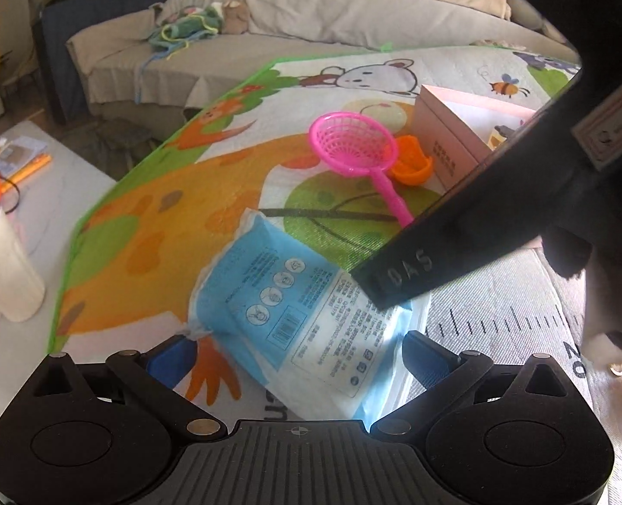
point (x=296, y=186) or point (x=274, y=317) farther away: point (x=296, y=186)
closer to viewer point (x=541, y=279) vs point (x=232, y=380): point (x=232, y=380)
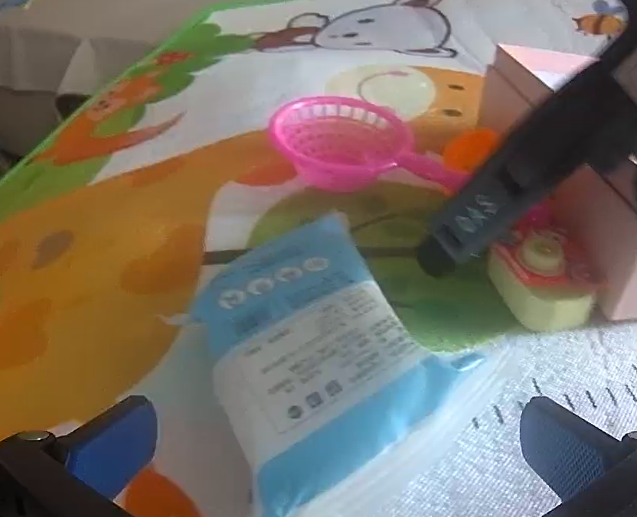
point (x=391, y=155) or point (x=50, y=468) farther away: point (x=391, y=155)
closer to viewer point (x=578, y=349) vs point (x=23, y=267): point (x=578, y=349)
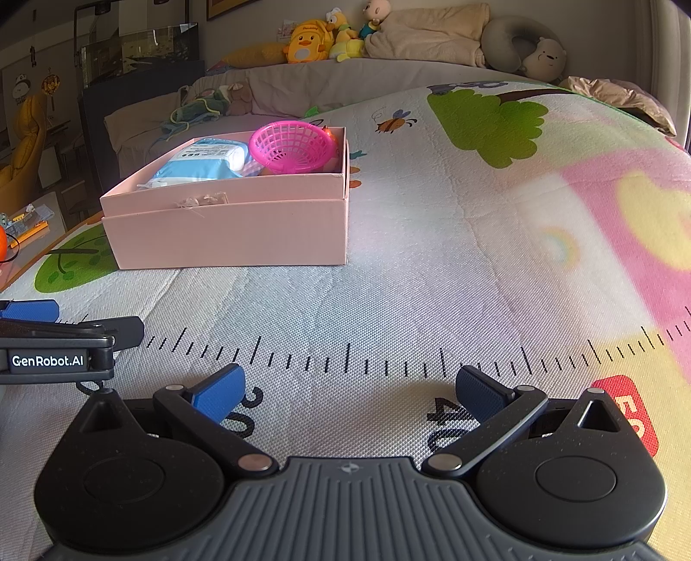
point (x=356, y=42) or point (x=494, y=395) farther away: point (x=356, y=42)
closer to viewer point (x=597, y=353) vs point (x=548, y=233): point (x=597, y=353)
